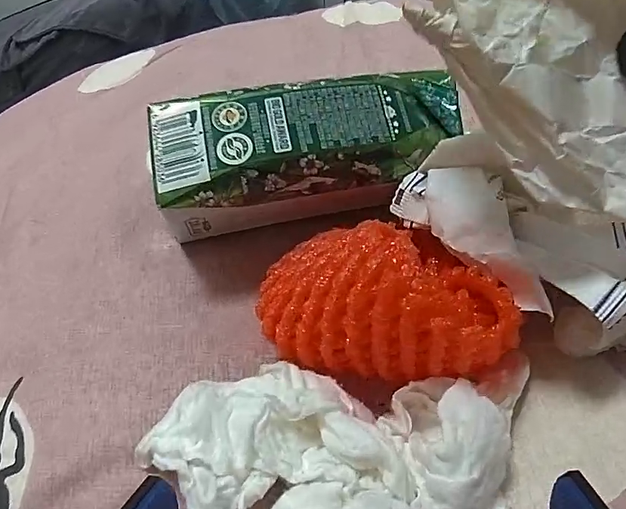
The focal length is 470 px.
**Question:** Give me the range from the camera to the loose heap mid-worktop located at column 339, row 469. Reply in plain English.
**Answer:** Looking through the camera, the loose heap mid-worktop located at column 339, row 469 is about 10.8 cm away.

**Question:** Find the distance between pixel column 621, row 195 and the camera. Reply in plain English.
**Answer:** Relative to the camera, pixel column 621, row 195 sits at a depth of 9.9 cm.

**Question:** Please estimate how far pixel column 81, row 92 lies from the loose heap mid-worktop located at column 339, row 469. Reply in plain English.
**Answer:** Measured in 3D, the distance from pixel column 81, row 92 to the loose heap mid-worktop located at column 339, row 469 is 34.3 cm.

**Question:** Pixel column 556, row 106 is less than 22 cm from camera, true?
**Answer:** yes

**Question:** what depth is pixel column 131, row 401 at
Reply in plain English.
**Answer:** Relative to the camera, pixel column 131, row 401 sits at a depth of 13.3 cm.

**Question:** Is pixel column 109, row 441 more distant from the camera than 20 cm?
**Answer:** no

